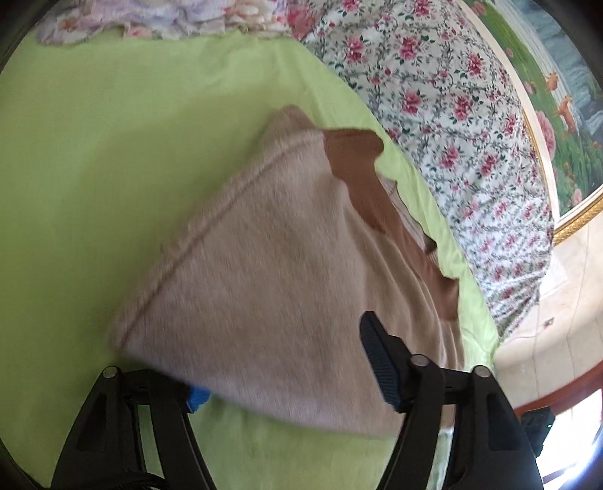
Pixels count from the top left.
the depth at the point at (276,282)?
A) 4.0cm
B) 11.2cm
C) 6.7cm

B)

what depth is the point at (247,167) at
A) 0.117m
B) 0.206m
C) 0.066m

A)

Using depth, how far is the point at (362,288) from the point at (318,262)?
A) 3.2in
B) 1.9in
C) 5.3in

B)

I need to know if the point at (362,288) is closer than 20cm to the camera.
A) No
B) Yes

B)

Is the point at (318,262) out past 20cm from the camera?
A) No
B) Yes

A)

